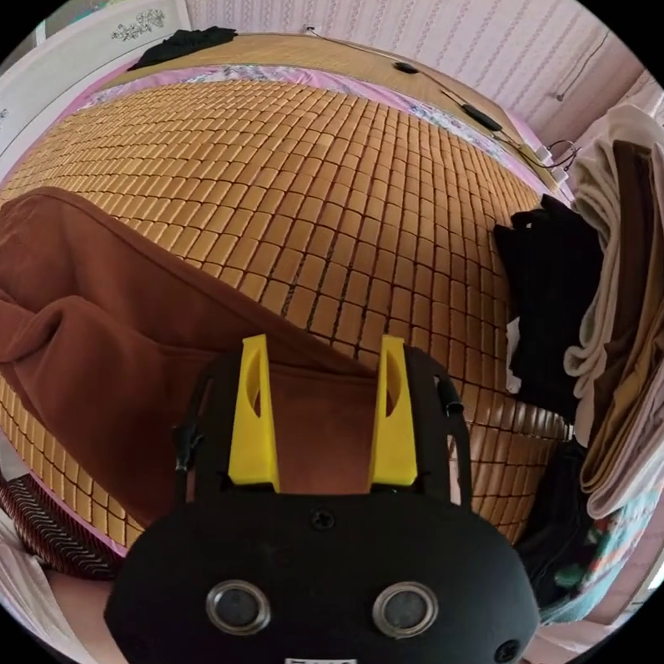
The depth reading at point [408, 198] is 0.28 metres.
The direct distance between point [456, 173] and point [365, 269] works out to 0.31 metres.
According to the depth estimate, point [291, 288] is 0.22 metres from the camera.
